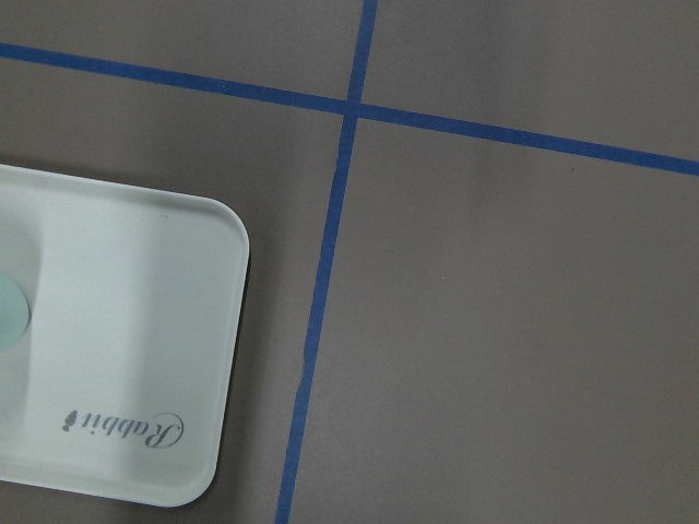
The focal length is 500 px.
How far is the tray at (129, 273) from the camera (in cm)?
36.5
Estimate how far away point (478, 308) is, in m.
0.371
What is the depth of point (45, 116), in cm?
36.1
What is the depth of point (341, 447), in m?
0.375
